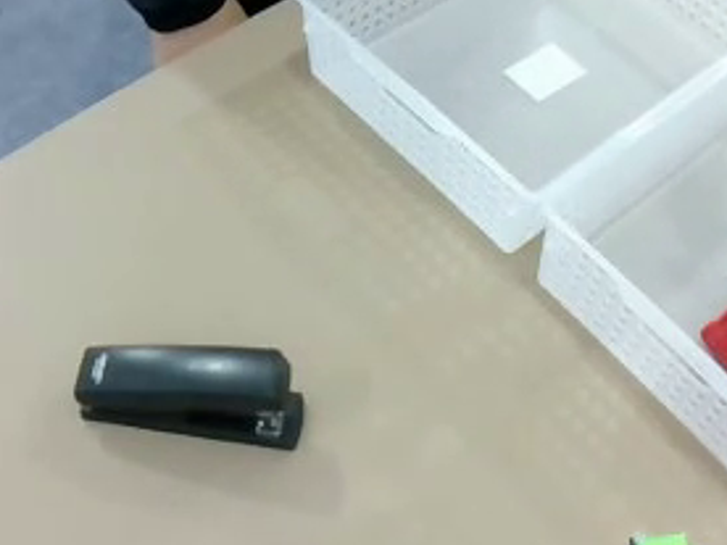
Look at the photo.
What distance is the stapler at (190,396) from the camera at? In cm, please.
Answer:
46.5cm
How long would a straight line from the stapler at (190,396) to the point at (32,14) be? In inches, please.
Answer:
68.3in
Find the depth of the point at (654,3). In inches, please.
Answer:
27.9in
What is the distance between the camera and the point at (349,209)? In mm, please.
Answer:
591mm
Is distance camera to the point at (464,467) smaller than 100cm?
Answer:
yes
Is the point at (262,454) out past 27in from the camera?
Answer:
no
